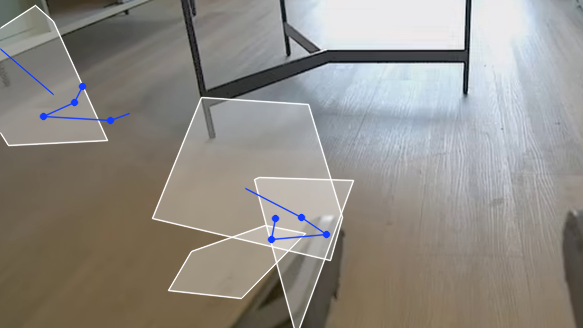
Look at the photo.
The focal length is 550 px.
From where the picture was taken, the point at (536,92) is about 1.44 m away.
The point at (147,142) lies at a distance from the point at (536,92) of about 1.02 m.
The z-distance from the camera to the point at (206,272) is 0.96 m.
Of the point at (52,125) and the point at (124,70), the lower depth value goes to the point at (52,125).
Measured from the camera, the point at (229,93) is 1.42 m away.
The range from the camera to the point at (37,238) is 1.13 m.
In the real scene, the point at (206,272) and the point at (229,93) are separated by 0.57 m, point to point.
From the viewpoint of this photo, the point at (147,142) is 1.45 m away.
